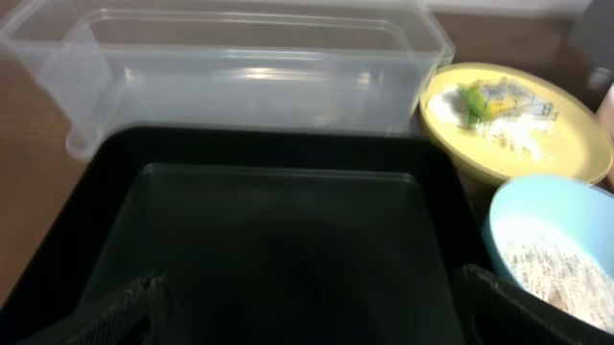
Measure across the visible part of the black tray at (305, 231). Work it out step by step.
Real size ≈ 27.3 cm
Opposite edges: (47, 235), (478, 235)
Size in the image = 478 - 47 = 431 px
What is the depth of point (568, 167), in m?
0.293
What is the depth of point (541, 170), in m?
0.290
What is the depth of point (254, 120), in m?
0.263
